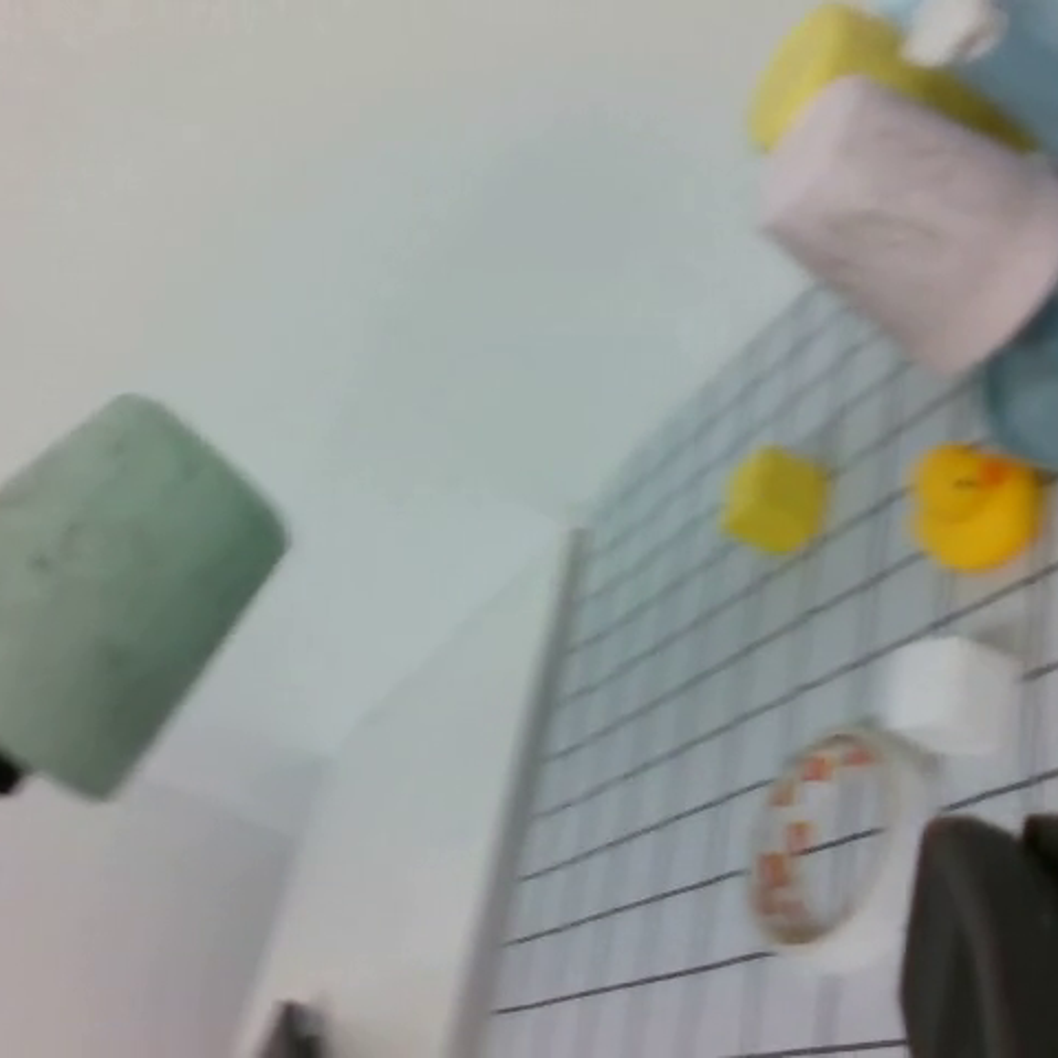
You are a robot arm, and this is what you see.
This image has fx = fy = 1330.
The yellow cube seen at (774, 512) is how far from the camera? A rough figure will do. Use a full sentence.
The yellow cube seen at (774, 512) appears at a camera distance of 617 mm.
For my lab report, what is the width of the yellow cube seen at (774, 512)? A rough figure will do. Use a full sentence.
Side to side, the width of the yellow cube seen at (774, 512) is about 45 mm.
